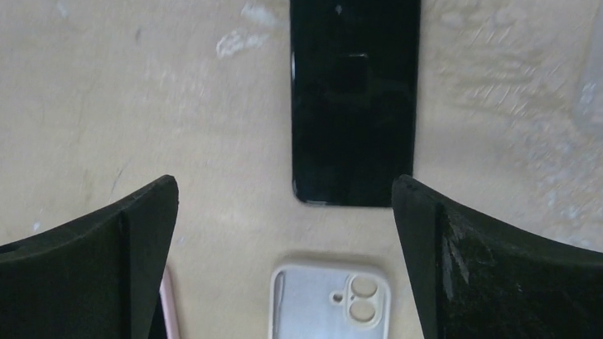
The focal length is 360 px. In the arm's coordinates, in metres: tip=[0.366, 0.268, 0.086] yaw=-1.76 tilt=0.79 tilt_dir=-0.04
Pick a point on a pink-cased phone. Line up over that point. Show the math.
Pink-cased phone: at (166, 309)
Spot straight below the gripper: (304, 157)
Error right in the picture ≈ -0.093 m
Error up in the picture ≈ -0.105 m
Picture right, in the arm's axes = (cos(yaw), sin(yaw)) = (cos(-1.76), sin(-1.76)) = (-0.188, -0.982)
Picture up, in the arm's axes = (-sin(yaw), cos(yaw)) = (0.982, -0.188)
Move = error right × picture right + error up × picture up = -0.093 × (-0.188, -0.982) + (-0.105) × (0.982, -0.188) = (-0.086, 0.111) m
New position = tip + move = (0.366, 0.268) + (-0.086, 0.111) = (0.280, 0.379) m
Distance to move = √((-0.086)² + 0.111²) = 0.140 m
Lined up before the move (within 0.02 m)? 0.140 ≥ 0.02, so no
